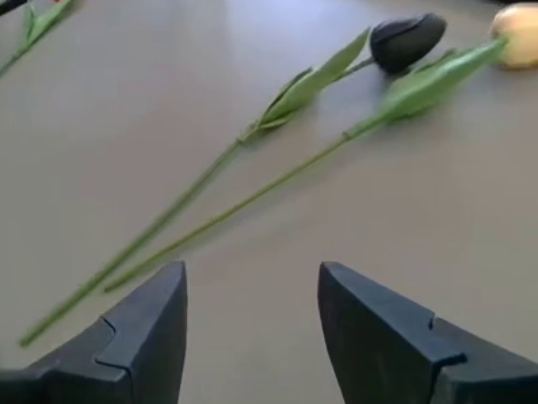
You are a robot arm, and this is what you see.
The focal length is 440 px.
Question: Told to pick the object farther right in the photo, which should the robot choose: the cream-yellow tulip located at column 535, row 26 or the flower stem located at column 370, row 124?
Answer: The cream-yellow tulip

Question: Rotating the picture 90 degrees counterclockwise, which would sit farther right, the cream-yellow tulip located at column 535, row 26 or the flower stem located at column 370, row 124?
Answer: The flower stem

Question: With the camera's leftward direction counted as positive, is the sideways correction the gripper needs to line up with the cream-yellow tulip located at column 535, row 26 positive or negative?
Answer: Negative

